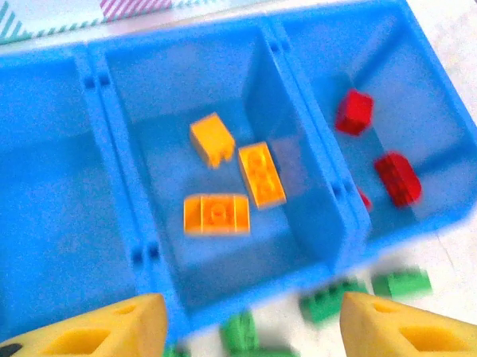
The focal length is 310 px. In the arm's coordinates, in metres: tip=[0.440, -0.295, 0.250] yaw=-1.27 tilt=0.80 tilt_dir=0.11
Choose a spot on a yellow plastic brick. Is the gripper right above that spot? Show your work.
Yellow plastic brick: at (260, 176)
Where the gripper would land: (206, 300)
Offset right in the picture ≈ 0.050 m
Offset up in the picture ≈ 0.124 m
Picture right, in the arm's axes = (cos(yaw), sin(yaw)) = (cos(-1.27), sin(-1.27)) = (0.296, -0.955)
Picture up, in the arm's axes = (-sin(yaw), cos(yaw)) = (0.955, 0.296)
Move = offset right × picture right + offset up × picture up = 0.050 × (0.296, -0.955) + 0.124 × (0.955, 0.296) = (0.133, -0.011) m
Target = tip + move = (0.440, -0.295) + (0.133, -0.011) = (0.573, -0.306) m
Length of the move = √(0.133² + (-0.011)²) = 0.133 m
Lined up (within 0.02 m)? 0.133 ≥ 0.02, so no
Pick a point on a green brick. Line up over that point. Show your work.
Green brick: at (319, 306)
Where the gripper would land: (206, 300)
Offset right in the picture ≈ 0.104 m
Offset up in the picture ≈ -0.006 m
Picture right, in the arm's axes = (cos(yaw), sin(yaw)) = (cos(-1.27), sin(-1.27)) = (0.296, -0.955)
Picture up, in the arm's axes = (-sin(yaw), cos(yaw)) = (0.955, 0.296)
Move = offset right × picture right + offset up × picture up = 0.104 × (0.296, -0.955) + (-0.006) × (0.955, 0.296) = (0.025, -0.101) m
Target = tip + move = (0.440, -0.295) + (0.025, -0.101) = (0.465, -0.396) m
Length of the move = √(0.025² + (-0.101)²) = 0.104 m
Lined up before the move (within 0.02 m)? 0.104 ≥ 0.02, so no
